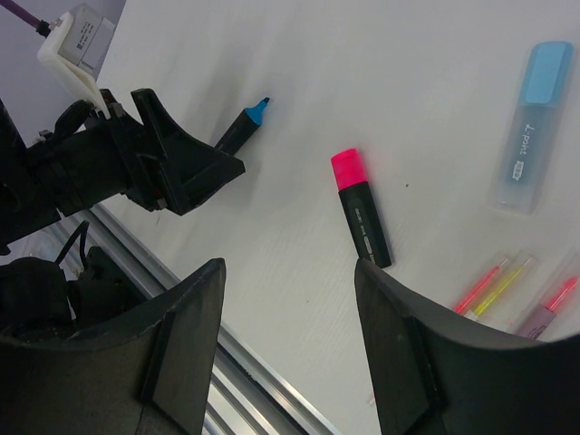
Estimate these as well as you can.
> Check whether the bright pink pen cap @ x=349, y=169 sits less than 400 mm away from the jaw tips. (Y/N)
Y.
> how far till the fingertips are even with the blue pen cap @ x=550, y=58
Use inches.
6 in.
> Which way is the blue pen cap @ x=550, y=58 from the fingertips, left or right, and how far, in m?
0.17 m to the right.
